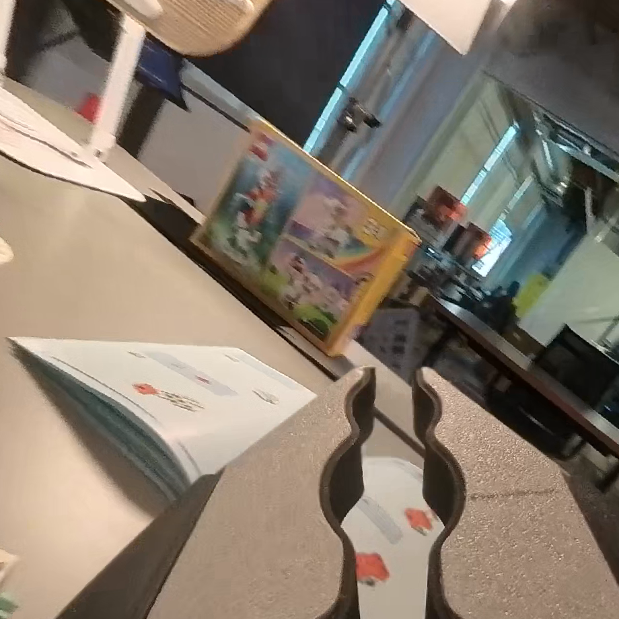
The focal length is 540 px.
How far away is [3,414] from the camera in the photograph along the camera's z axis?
225mm

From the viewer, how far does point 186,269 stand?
531mm

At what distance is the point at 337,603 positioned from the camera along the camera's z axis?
0.218ft

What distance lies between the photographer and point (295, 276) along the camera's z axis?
1.840ft

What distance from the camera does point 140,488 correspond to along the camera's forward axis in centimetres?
22.2

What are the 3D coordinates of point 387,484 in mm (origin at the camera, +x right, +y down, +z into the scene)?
(46, 103, 301)

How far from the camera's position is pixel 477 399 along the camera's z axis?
4.71m

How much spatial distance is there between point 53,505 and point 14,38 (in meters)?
1.75

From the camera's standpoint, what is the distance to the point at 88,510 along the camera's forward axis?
19.8 cm

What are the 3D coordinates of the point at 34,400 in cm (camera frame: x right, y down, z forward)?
(-11.1, 4.1, 24.2)

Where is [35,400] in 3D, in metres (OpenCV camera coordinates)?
(-0.110, 0.041, 0.242)

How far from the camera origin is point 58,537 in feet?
0.59

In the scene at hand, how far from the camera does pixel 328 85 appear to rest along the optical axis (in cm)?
239.5
